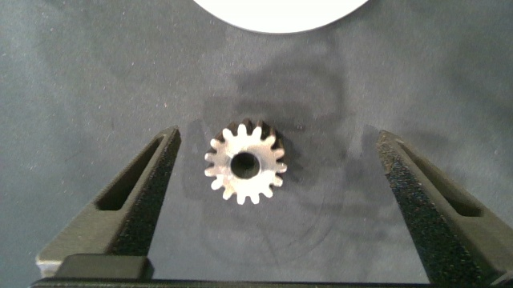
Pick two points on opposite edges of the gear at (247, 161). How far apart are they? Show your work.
True size ≈ 3.8 cm
Opposite edges: (215, 177), (282, 145)
Apparent size = √((282 - 215)² + (177 - 145)²) = 74 px
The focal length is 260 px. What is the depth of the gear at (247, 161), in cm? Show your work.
Distance = focal length · true size / apparent size = 260 · 3.8 / 74 = 13.4 cm
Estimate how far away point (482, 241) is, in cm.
6.9
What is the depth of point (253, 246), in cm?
17.0
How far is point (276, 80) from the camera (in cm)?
14.5
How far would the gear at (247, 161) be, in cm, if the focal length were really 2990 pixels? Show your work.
Distance = focal length · true size / apparent size = 2990 · 3.8 / 74 = 153.5 cm
